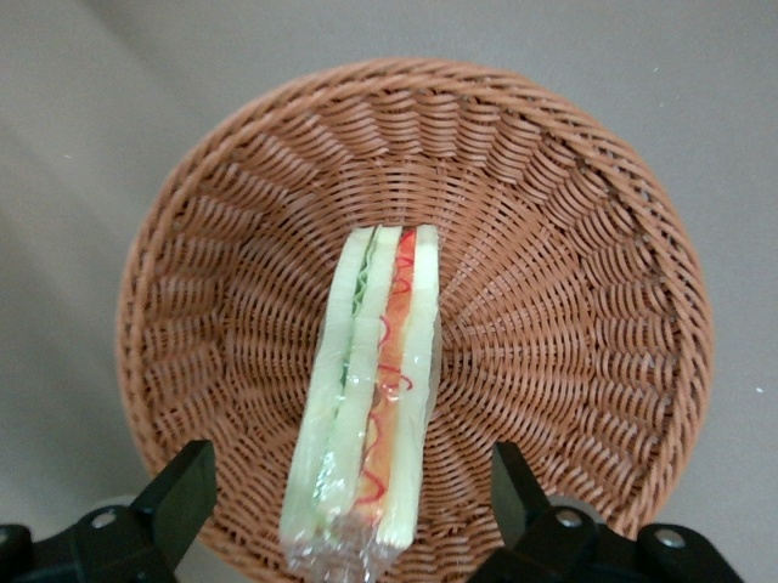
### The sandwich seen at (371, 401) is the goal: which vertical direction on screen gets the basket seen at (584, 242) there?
down

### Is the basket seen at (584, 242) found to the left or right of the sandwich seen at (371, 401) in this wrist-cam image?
right

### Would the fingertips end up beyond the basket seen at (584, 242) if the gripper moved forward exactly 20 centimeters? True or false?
true

